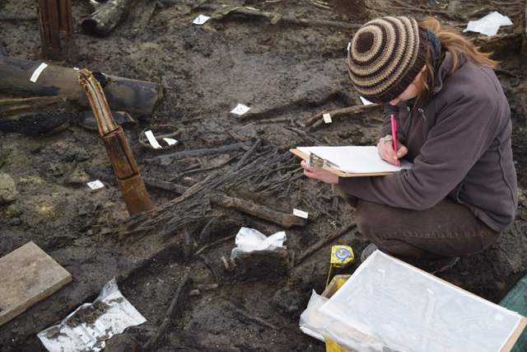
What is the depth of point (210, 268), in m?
3.51
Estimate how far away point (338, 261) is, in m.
3.32
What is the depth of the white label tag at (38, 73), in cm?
534.8
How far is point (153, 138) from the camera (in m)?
4.93
